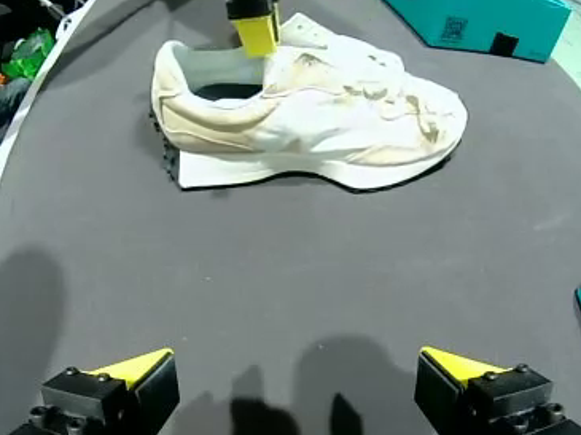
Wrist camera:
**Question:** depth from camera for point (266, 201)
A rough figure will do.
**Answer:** The depth is 29 centimeters.

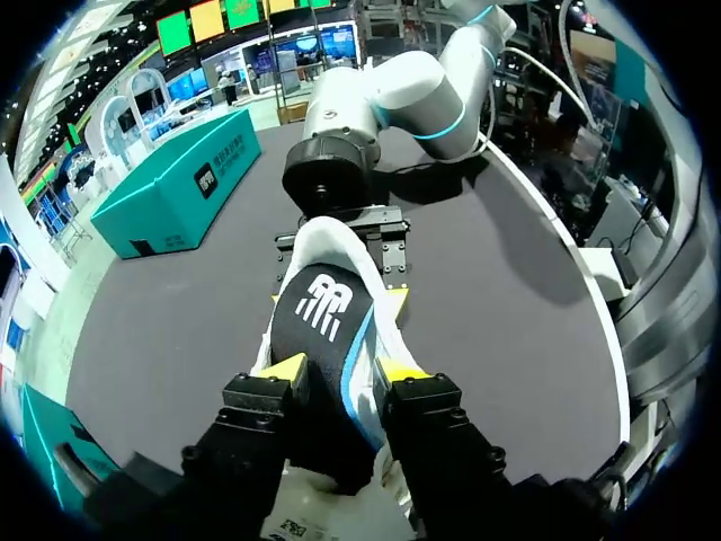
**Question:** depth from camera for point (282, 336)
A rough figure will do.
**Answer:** The depth is 14 centimeters.

